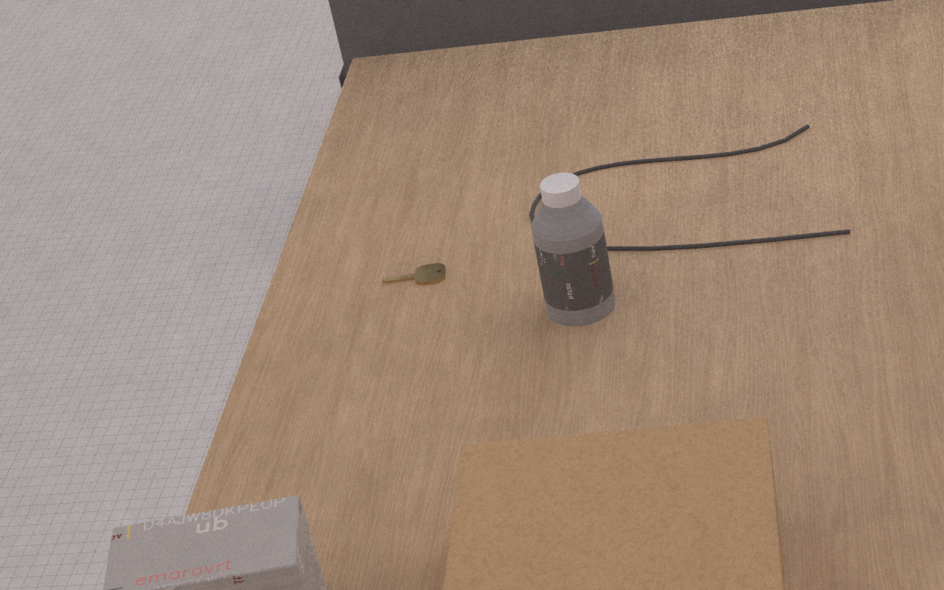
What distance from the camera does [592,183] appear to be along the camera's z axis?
1.602 metres

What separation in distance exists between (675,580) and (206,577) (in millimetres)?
292

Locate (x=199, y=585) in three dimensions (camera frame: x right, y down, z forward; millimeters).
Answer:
(-169, 179, 1132)

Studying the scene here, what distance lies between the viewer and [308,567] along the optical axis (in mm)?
1169

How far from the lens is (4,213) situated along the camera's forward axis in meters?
3.420

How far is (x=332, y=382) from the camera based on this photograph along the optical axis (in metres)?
1.424

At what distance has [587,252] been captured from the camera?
1393 millimetres

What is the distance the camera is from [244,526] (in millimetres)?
1167

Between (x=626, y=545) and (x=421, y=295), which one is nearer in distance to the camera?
(x=626, y=545)

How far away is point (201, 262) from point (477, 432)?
1871 mm

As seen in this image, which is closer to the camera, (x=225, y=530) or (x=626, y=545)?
(x=626, y=545)

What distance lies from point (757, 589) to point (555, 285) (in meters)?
0.423

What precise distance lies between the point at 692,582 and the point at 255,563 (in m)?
0.274

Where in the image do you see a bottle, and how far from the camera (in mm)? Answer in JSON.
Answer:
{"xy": [571, 254], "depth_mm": 1389}

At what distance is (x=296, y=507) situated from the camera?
1173 mm

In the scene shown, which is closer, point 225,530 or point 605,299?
point 225,530

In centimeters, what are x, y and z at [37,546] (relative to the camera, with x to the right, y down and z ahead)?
(-61.2, 35.5, 257.9)

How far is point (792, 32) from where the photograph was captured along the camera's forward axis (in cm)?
177.1
